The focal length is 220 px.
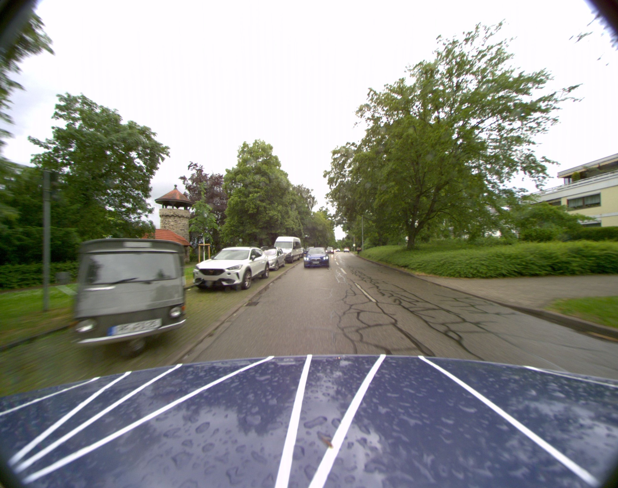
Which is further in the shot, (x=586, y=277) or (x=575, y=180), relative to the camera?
(x=575, y=180)

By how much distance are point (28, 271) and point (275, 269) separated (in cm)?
1287

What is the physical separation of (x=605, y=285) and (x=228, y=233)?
2880cm

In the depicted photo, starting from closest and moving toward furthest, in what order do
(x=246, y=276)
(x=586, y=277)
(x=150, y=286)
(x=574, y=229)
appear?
1. (x=150, y=286)
2. (x=246, y=276)
3. (x=586, y=277)
4. (x=574, y=229)

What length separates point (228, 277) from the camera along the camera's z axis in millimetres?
6972

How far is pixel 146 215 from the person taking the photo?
18.2 m

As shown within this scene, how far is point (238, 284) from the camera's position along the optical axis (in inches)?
283

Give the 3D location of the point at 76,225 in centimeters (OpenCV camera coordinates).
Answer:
(-1535, -137, 1428)

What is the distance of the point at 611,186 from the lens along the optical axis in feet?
66.7

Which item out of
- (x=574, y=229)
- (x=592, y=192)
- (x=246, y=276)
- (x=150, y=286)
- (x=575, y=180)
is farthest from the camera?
(x=575, y=180)

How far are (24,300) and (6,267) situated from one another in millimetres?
10702

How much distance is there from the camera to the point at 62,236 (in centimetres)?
1210

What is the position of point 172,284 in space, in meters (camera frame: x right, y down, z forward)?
(-2.16, 0.60, 3.41)

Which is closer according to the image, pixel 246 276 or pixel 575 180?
pixel 246 276

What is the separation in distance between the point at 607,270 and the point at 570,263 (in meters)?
1.64

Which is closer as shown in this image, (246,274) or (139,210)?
(246,274)

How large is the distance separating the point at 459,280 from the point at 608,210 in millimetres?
24519

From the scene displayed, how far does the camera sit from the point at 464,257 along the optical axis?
1101 centimetres

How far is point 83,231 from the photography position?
48.9ft

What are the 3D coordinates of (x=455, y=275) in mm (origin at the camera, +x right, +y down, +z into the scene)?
(6759, 1361, 10075)

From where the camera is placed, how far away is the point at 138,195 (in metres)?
19.7

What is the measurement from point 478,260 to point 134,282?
12795mm

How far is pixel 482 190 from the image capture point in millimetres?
13903
